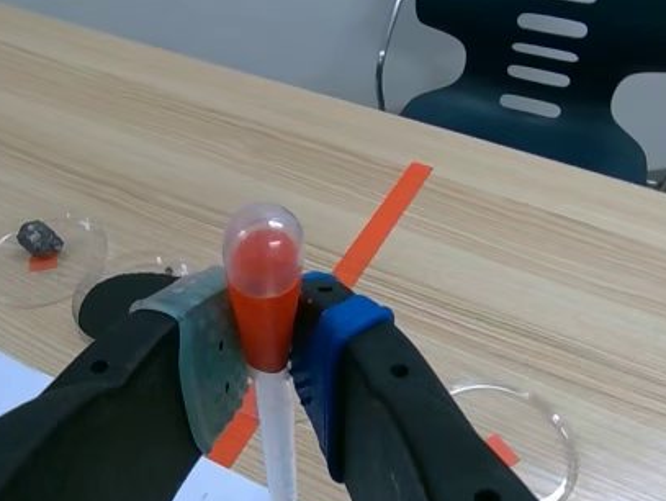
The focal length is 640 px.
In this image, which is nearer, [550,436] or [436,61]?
[550,436]

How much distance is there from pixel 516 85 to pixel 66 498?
45.46 inches

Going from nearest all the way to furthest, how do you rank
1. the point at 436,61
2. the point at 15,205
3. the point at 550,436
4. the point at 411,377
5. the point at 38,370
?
1. the point at 411,377
2. the point at 550,436
3. the point at 38,370
4. the point at 15,205
5. the point at 436,61

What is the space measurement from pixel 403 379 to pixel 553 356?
14.23 inches

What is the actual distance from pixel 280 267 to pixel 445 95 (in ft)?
3.668

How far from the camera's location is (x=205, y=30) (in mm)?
1171

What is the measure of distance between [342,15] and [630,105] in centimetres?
69.4

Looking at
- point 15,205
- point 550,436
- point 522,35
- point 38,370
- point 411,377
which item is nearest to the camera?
point 411,377

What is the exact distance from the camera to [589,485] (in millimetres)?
352

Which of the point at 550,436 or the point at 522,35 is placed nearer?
the point at 550,436

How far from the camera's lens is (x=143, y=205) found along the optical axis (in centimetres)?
51.7

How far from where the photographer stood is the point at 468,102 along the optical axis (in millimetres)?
1150

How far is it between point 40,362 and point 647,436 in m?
0.379

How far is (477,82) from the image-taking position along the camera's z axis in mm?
1152

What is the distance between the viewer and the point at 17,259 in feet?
1.549

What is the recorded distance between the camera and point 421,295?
0.452m

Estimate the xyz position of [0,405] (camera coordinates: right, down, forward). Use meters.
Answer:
(-0.202, 0.094, 0.381)

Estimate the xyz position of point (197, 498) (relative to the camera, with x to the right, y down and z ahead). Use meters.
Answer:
(-0.074, 0.135, 0.341)

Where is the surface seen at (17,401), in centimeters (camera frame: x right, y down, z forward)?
(-19.3, 9.2, 38.3)

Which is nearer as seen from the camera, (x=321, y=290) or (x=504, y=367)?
(x=321, y=290)

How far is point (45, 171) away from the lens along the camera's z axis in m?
0.548

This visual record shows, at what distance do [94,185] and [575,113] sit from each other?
33.71 inches

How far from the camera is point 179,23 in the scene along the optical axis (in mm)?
1159
